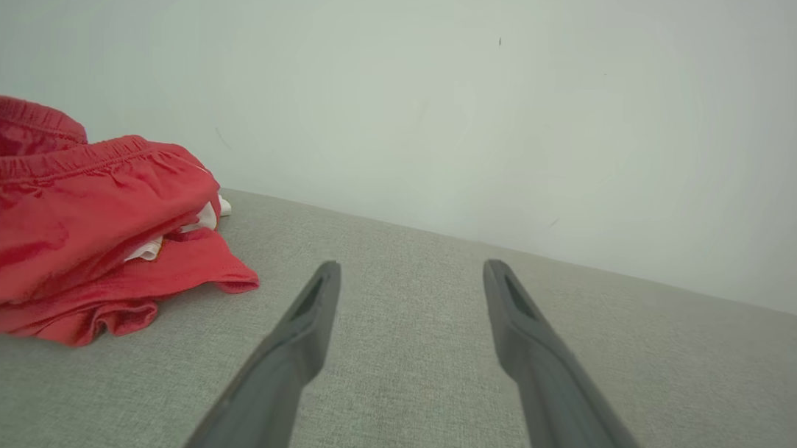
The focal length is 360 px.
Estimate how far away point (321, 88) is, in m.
0.562
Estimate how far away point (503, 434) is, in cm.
23.3
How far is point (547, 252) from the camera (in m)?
0.672
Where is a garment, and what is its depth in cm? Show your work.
Pixel: (110, 305)
Edges: (113, 270), (135, 330)
Span in the image = sqrt((135 - 113)**2 + (330 - 270)**2) = 64 px
Physical span ~ 4.5 cm
Depth = focal length * physical span / span in the image = 360 * 4.5 / 64 = 25.3 cm
